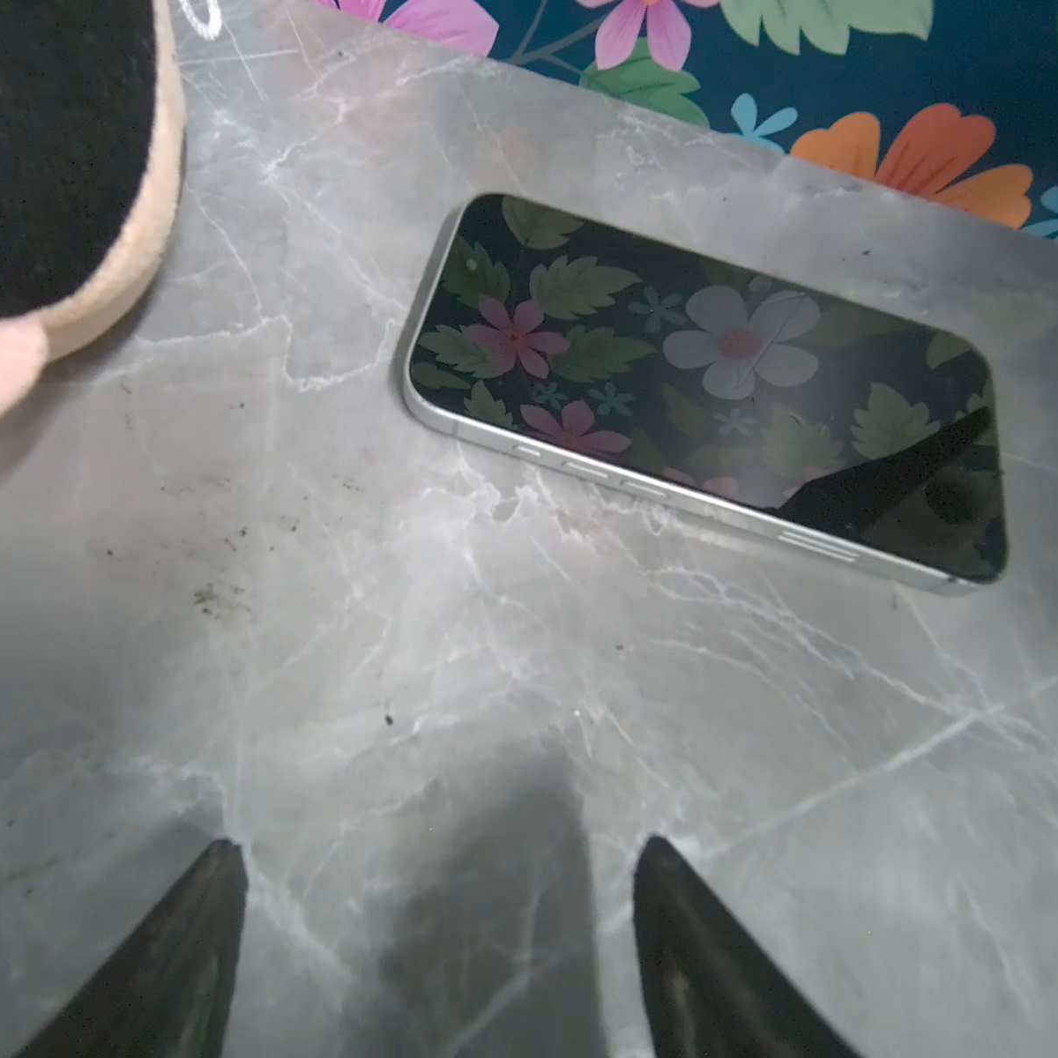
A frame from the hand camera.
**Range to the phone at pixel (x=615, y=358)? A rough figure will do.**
Around 15 cm

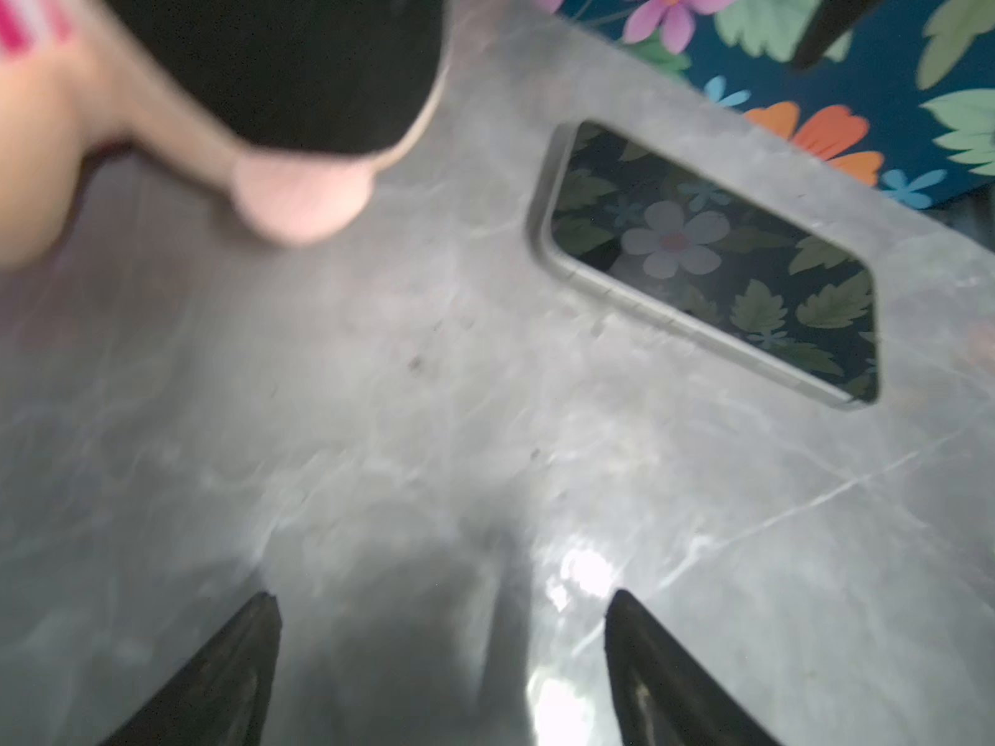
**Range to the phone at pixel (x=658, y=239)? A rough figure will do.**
Around 16 cm

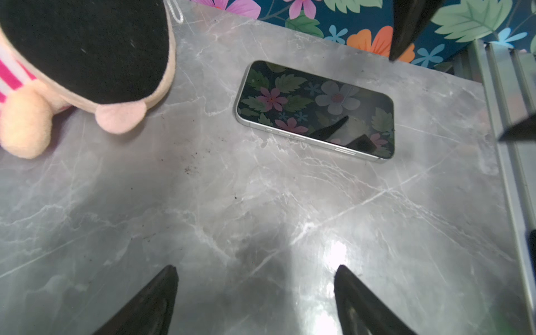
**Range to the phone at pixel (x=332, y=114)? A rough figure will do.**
Around 17 cm

